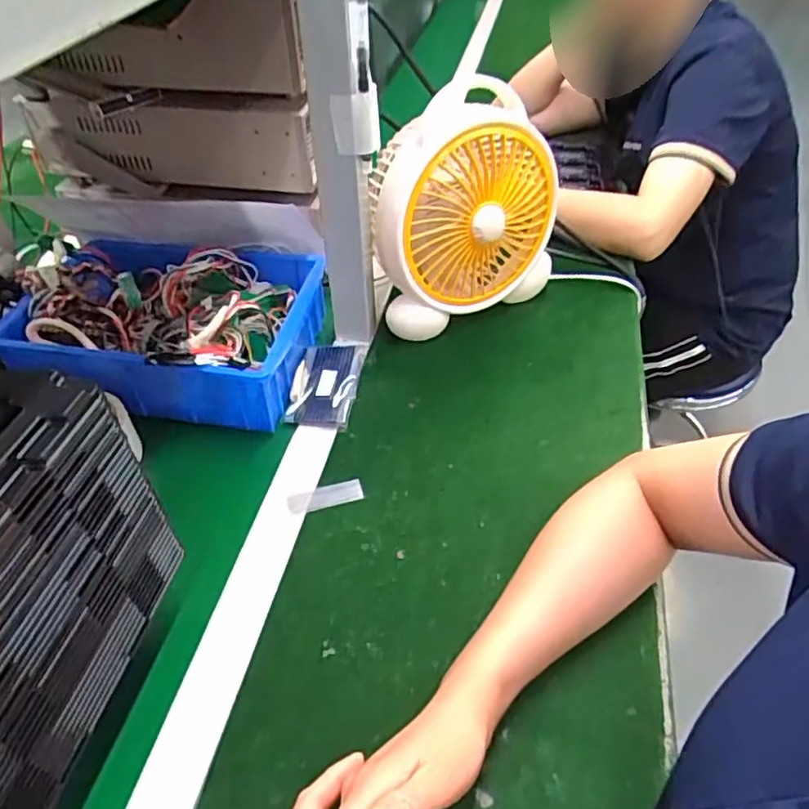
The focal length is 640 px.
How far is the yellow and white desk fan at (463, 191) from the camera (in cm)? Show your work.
Opposite edges: (466, 77), (466, 314)
True size ≈ 25.4 cm
Size in the image = 314 - 77 = 237 px
Distance = focal length * true size / size in the image = 640 * 25.4 / 237 = 68.6 cm
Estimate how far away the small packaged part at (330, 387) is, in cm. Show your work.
Opposite edges: (334, 345), (315, 427)
True size ≈ 8.8 cm
Size in the image = sqrt((334 - 315)^2 + (427 - 345)^2) = 84 px
Distance = focal length * true size / size in the image = 640 * 8.8 / 84 = 67.0 cm
